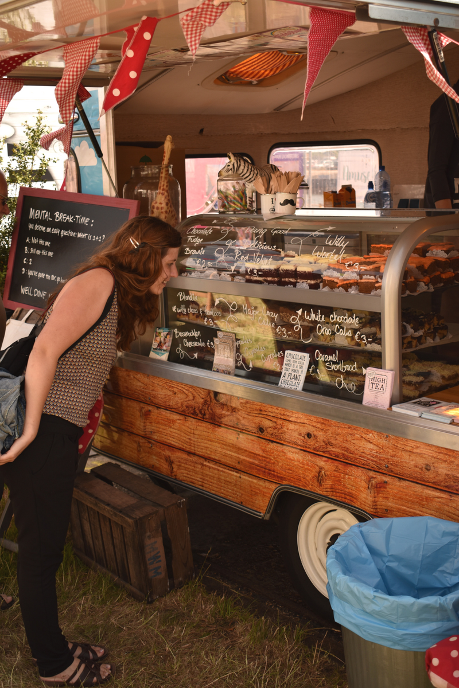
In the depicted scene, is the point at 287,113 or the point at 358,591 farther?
the point at 287,113

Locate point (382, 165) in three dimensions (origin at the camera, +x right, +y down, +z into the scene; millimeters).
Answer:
(1471, -1714, 6125)

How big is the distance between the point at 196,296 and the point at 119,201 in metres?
0.75

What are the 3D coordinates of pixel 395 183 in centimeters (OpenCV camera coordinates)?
(159, -154, 611)

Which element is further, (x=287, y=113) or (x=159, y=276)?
(x=287, y=113)

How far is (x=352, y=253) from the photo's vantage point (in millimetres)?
2996

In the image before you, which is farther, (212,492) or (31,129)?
(31,129)

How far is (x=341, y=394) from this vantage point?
2986 millimetres

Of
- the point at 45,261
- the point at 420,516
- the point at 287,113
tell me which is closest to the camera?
the point at 420,516

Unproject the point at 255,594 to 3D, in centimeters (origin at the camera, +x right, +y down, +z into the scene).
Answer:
(13, 131, 333)

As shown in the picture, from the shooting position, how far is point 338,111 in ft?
20.5

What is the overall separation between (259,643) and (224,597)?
0.37 meters

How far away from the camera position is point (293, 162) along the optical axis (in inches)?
265

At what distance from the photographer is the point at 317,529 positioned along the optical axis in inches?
121

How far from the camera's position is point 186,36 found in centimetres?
245

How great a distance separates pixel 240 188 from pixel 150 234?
1.20 meters

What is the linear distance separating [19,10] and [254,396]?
1.94 m

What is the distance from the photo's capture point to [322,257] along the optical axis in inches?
121

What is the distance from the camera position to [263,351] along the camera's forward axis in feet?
11.0

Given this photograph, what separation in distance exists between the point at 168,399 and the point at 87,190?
5.99 ft

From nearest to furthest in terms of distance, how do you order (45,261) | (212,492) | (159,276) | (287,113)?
(159,276) < (212,492) < (45,261) < (287,113)

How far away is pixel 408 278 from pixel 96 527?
2.06 metres

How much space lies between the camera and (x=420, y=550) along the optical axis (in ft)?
7.40
